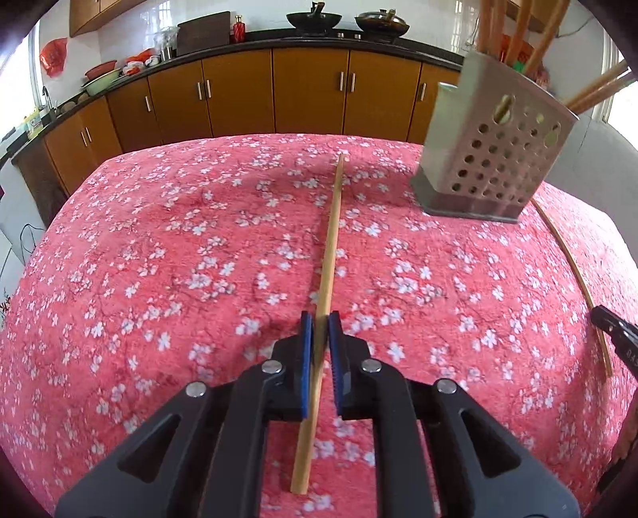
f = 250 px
Between the point at 184,373 and the red flowered tablecloth at 168,247, the object deeper in the scene is the red flowered tablecloth at 168,247.
Between the point at 449,77 and the perforated holder at 495,159, the one closer to the camera is the perforated holder at 495,159.
Measured in 3D, the distance from the perforated holder at 495,159 to the red flowered tablecloth at 168,247 is 26cm.
The z-distance from the camera to the point at 292,442 is 9cm.
